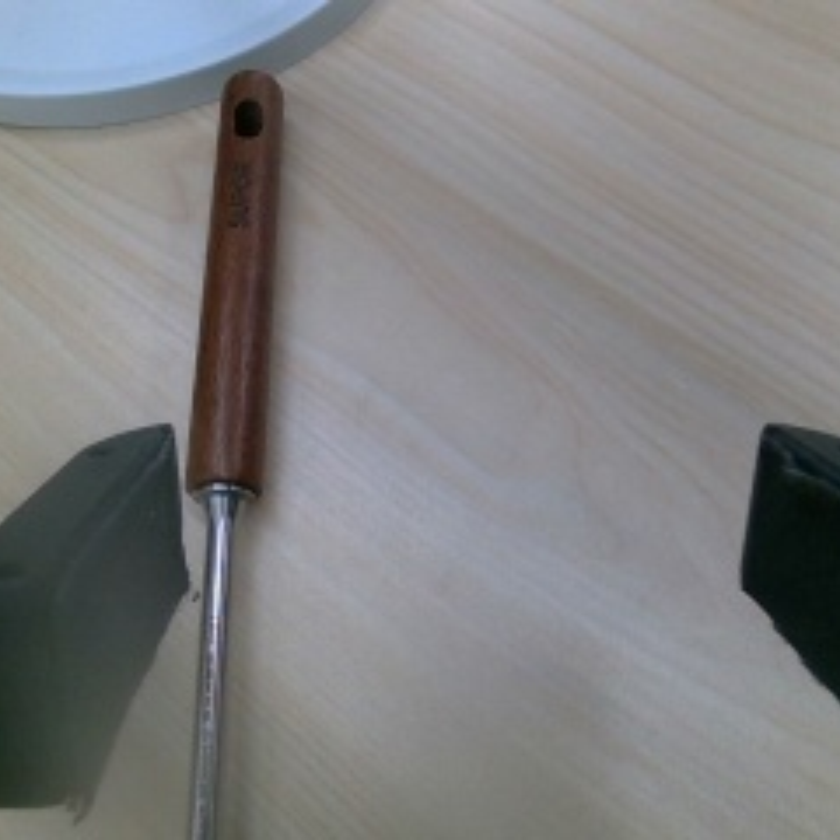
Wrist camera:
The width across the round dark-brown wooden handle at (229, 425) works out to 16mm.
Relative to the camera, the thin metal shank at (222, 498) sits at a depth of 164mm.
The round dark-brown wooden handle at (229, 425) has a depth from the camera of 167mm.
